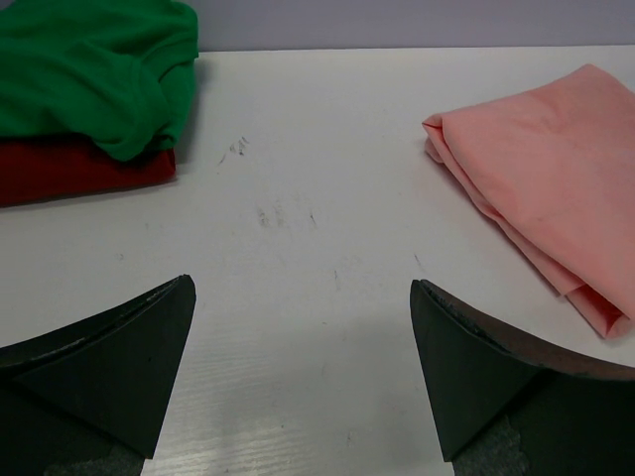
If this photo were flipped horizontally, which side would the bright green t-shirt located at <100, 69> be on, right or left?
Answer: Right
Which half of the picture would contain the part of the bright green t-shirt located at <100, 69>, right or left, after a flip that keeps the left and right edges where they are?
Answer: Left
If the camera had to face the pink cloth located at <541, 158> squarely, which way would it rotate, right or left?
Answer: Right
